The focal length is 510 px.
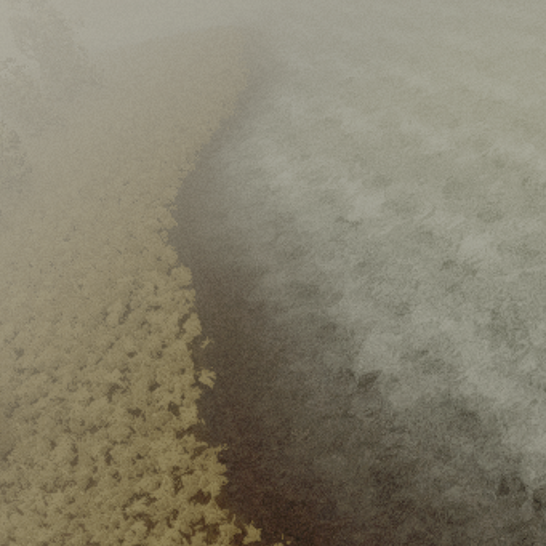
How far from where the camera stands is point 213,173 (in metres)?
25.5

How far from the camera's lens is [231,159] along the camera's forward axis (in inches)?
1028

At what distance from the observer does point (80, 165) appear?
30175 millimetres

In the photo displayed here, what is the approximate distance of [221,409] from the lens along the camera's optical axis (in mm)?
14859

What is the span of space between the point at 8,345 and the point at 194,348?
7.11 m

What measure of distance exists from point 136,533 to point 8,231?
18.9 meters

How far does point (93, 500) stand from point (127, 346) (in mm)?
4813

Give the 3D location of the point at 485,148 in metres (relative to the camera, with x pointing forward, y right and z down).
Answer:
(20.49, 9.12, -5.36)

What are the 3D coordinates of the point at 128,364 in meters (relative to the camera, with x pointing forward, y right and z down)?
(17.23, -4.39, 2.77)

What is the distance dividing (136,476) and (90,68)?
33.8 m

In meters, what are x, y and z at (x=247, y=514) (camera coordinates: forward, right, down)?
(12.43, -0.48, 5.44)

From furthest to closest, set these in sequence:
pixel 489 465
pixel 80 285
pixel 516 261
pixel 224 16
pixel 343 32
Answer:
1. pixel 224 16
2. pixel 343 32
3. pixel 80 285
4. pixel 516 261
5. pixel 489 465

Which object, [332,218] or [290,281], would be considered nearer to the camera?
[290,281]

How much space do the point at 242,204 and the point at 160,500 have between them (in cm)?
1273

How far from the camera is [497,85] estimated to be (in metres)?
24.3

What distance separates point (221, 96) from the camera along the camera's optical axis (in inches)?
1268

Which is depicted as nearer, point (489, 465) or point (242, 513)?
point (489, 465)

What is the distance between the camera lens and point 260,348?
1605 cm

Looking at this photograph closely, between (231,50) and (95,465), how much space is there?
32903mm

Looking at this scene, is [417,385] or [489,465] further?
[417,385]

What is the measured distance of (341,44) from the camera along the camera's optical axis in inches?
1367

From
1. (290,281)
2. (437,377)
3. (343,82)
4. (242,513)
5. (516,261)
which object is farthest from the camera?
(343,82)

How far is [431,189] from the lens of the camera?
19.4 m
